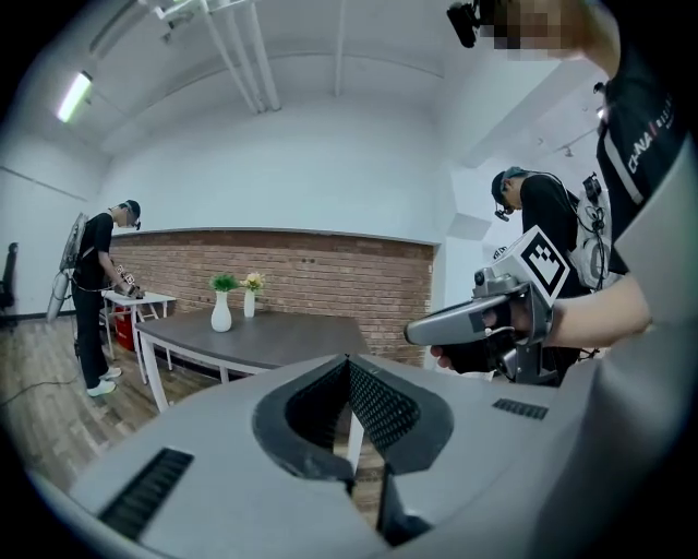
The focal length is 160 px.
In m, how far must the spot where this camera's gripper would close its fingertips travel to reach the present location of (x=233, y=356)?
0.65

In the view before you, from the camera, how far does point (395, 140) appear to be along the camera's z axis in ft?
4.24

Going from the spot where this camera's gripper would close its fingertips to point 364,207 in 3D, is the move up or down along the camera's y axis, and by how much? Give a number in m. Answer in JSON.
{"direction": "up", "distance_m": 0.606}

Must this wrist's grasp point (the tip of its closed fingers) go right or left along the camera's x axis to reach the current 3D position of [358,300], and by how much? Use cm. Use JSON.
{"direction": "right", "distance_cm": 7.7}

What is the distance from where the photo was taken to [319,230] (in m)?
1.24

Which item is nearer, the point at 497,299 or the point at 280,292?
the point at 497,299

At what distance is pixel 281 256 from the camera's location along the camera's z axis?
133.5cm

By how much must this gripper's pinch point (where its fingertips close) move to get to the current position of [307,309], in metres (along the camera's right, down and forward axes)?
(-0.351, 0.215, 1.225)

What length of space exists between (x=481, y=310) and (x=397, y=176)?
149.9 centimetres

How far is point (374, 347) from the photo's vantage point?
1.36 meters

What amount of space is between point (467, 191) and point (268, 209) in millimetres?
1635

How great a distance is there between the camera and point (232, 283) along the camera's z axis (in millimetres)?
757

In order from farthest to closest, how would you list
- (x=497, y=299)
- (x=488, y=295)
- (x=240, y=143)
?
(x=240, y=143) → (x=488, y=295) → (x=497, y=299)

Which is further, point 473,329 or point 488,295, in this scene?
point 488,295

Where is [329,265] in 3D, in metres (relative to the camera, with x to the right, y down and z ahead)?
(-0.152, -0.096, 1.363)

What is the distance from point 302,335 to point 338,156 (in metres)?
1.44

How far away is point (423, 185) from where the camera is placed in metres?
1.29

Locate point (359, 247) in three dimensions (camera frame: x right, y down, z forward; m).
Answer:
(0.095, -0.256, 1.387)

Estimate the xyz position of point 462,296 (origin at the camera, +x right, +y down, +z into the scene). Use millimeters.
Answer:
(958, 160, 1211)

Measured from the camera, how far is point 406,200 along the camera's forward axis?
4.186ft

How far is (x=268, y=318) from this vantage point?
1104mm

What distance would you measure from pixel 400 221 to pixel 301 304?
3.496 feet

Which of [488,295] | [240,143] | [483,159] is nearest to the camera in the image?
[488,295]

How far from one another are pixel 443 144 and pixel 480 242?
3.560 ft

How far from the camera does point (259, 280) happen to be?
1.06 meters

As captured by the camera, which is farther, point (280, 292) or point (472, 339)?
point (280, 292)

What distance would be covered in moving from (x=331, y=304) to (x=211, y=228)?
127.7 cm
